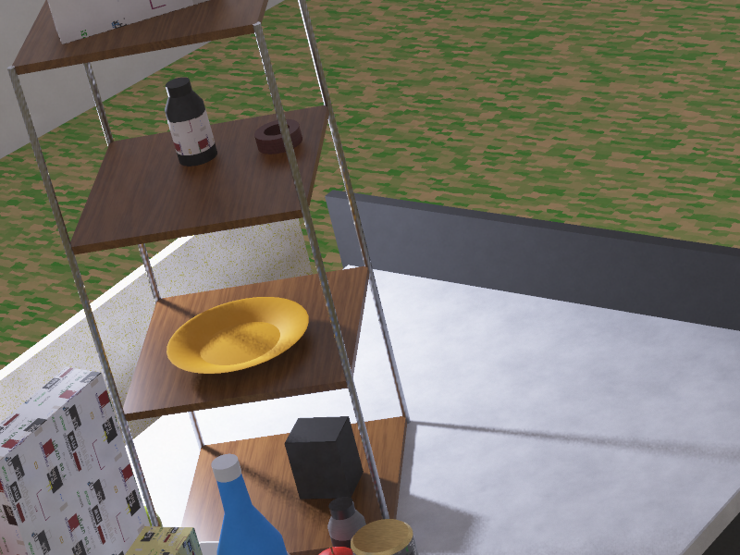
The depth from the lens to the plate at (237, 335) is 293 cm.
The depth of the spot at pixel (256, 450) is 314 cm.
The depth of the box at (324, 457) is 297 cm.
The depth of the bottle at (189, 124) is 282 cm.
